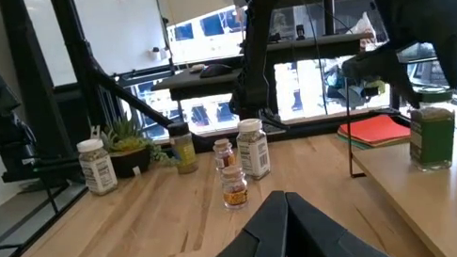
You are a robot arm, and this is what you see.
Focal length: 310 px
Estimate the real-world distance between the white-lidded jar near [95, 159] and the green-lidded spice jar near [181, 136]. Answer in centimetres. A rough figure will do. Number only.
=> 17
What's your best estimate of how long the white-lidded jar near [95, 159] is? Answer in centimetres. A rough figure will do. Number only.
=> 11
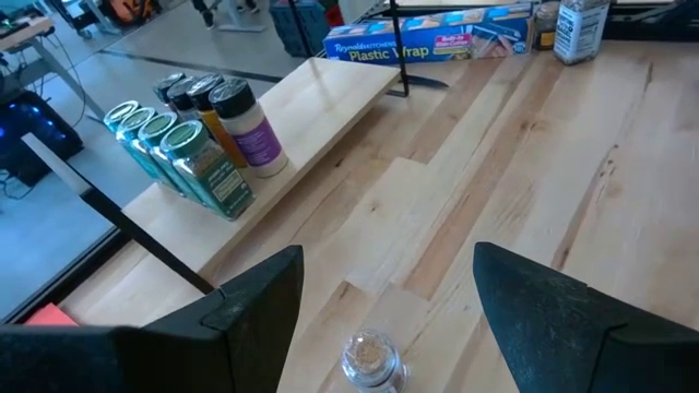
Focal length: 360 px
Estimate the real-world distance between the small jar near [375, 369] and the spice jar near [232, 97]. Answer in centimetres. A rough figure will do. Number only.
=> 29
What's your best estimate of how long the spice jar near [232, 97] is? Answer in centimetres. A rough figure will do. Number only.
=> 11
